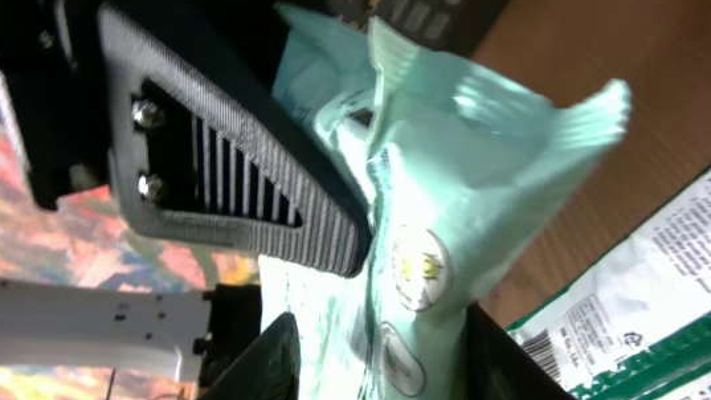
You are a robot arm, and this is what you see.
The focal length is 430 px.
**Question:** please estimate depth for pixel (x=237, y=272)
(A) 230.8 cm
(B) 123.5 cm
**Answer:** B

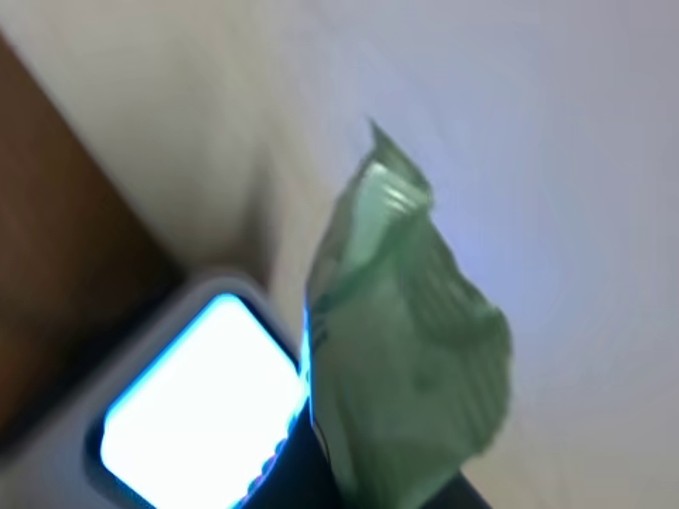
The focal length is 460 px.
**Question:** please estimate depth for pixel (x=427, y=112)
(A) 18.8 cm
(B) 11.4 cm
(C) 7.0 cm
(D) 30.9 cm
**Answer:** A

